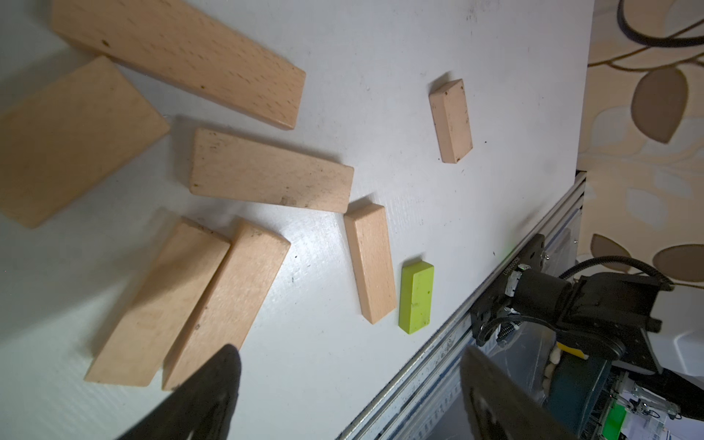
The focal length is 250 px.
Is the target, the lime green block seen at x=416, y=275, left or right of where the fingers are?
Right.
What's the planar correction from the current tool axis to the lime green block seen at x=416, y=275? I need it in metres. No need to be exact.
0.06 metres to the right; 0.05 metres down.
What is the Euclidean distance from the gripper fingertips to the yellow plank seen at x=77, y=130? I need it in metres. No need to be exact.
0.13 metres.
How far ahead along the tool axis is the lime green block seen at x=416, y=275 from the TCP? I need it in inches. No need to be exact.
4 inches.
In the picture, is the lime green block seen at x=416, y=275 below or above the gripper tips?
Above.
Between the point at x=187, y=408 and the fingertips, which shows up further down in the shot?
The point at x=187, y=408.
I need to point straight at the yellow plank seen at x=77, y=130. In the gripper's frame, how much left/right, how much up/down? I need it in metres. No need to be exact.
0.10 metres to the left; 0.07 metres up.
